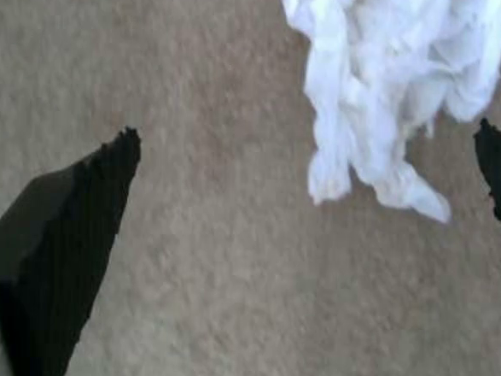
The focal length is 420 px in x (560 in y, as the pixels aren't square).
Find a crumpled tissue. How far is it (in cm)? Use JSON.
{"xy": [404, 50], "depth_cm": 14.7}
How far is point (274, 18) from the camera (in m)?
0.18
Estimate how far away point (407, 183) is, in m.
0.16
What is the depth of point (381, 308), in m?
0.18
